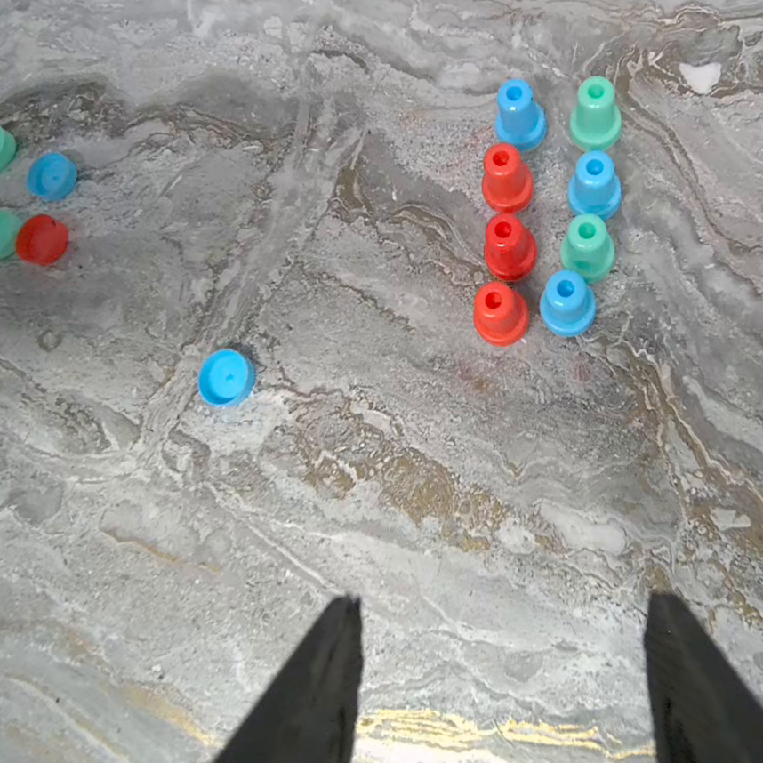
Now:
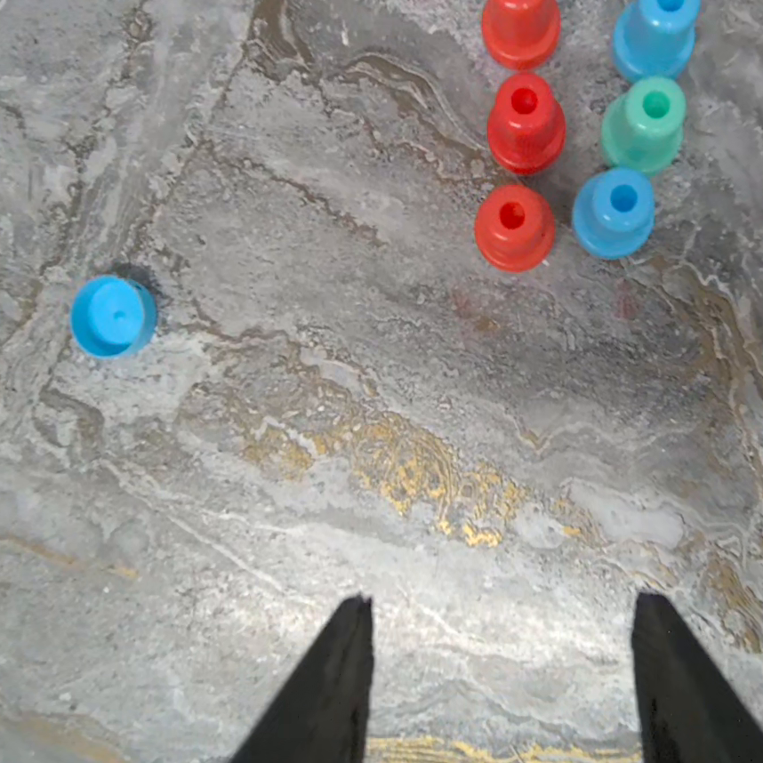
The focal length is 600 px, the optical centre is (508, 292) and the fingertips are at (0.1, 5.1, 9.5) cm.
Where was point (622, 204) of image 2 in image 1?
[564, 292]
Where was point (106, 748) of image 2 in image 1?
[182, 712]
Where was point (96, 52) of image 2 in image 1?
[234, 207]
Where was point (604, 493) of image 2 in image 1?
[565, 510]
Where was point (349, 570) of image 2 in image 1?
[374, 568]
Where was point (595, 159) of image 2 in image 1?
[559, 270]
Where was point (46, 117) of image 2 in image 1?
[197, 248]
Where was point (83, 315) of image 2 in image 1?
[205, 377]
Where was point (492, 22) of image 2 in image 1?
[488, 184]
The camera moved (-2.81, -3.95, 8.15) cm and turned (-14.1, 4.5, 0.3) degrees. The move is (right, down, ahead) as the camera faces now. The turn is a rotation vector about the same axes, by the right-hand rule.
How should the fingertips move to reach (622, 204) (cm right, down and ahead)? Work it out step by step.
Match in image 1: (564, 292)
Lens distortion: small
Without the rotation = (564, 292) rotated by (14.1, -4.5, -0.3) degrees = (517, 141)
Disparity in x = 517 - 622 = -105 px
Pixels from centre = 517 - 508 = 9 px
Depth = (focal length · move right - pixels from centre · move ahead) / disparity = (600 · (-2.81) - 9 · 8.15) / (-105) = (-1686 - 73.35) / (-105) = -1759.35 / (-105) = 16.8 cm
Right of the camera ≈ 3.2 cm
Down from the camera ≈ -2.3 cm
Offset = (right, down, depth) - fingertips = (3.2, -2.3, 16.8) - (0.1, 5.1, 9.5) = (3.1, -7.4, 7.3) cm
Is that point where the fingertips would close? no
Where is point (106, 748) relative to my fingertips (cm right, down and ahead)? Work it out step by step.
Match in image 1: (182, 712)
Lens distortion: small
Without the rotation = (182, 712) rotated by (14.1, -4.5, -0.3) degrees = (167, 535)
Disparity in y = 535 - 748 = -213 px
Pixels from centre = 535 - 292 = 243 px
Depth = (focal length · move down - pixels from centre · move ahead) / disparity = (600 · (-3.95) - 243 · 8.15) / (-213) = (-2370 - 1980.45) / (-213) = -4350.45 / (-213) = 20.4 cm
Right of the camera ≈ -13.7 cm
Down from the camera ≈ 14.5 cm
Offset = (right, down, depth) - fingertips = (-13.7, 14.5, 20.4) - (0.1, 5.1, 9.5) = (-13.8, 9.4, 10.9) cm
Is that point where the fingertips would close? no
